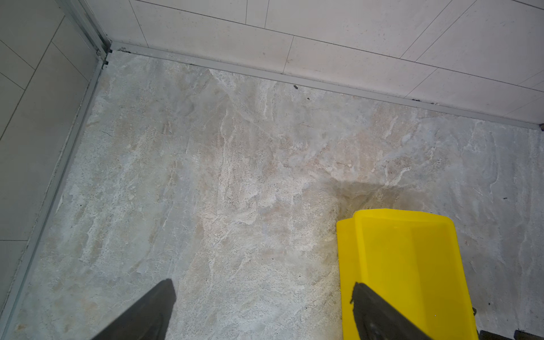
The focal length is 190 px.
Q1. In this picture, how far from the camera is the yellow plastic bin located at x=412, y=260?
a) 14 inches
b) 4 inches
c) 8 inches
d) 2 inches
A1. a

